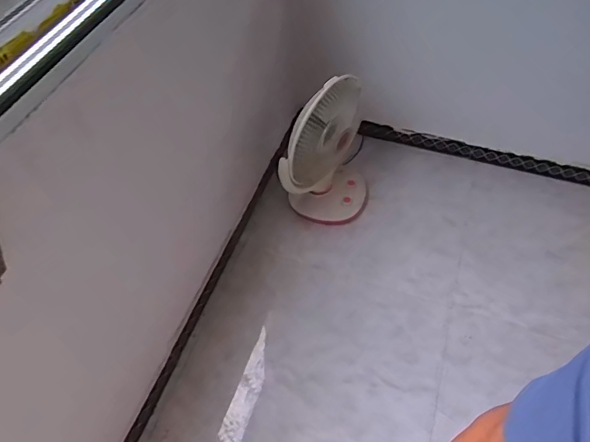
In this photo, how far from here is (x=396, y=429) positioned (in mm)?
1320

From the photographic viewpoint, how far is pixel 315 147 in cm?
151.2

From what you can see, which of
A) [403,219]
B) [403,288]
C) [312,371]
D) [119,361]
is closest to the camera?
[119,361]

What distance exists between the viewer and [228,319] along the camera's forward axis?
1542 millimetres

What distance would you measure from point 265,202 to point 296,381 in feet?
2.401

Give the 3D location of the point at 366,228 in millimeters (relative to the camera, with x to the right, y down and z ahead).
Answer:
(290, 31, 1783)

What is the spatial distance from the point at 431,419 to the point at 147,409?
34.10 inches

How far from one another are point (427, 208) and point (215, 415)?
1162 mm

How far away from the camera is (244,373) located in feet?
4.726

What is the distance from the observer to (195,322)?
1.525m

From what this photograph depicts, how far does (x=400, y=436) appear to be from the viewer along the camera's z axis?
1.308 metres

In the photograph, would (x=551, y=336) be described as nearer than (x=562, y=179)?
Yes

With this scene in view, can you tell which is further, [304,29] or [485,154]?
[485,154]

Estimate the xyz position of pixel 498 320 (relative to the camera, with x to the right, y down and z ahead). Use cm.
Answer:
(72.3, 35.4, 154.4)

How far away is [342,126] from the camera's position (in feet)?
4.963

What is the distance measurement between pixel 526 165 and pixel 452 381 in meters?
1.067

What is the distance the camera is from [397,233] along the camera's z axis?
5.887 feet

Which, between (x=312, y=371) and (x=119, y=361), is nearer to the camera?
(x=119, y=361)

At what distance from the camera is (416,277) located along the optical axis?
5.491 ft

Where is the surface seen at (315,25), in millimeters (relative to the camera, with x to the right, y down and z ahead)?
(72, -677, 1577)

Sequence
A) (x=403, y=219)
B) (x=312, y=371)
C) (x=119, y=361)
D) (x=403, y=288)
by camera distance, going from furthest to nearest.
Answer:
(x=403, y=219), (x=403, y=288), (x=312, y=371), (x=119, y=361)

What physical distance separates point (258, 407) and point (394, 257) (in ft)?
2.506

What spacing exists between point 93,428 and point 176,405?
0.822 ft
